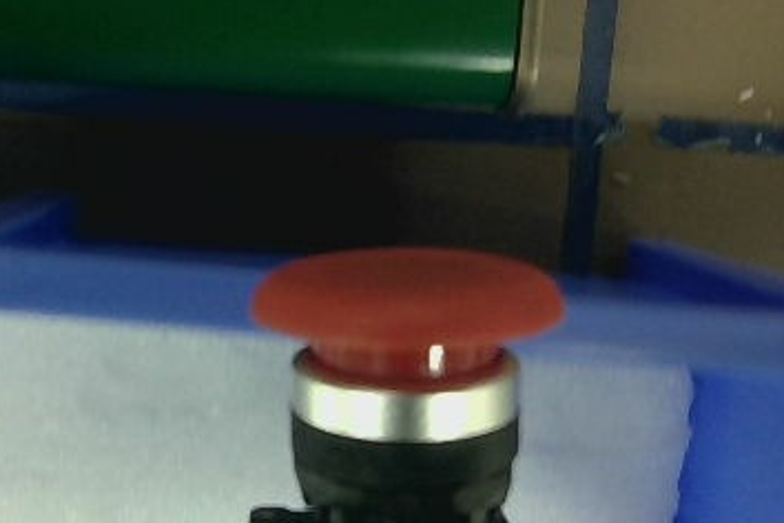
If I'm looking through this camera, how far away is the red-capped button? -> 12.5 centimeters
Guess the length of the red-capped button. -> 4.1 centimeters
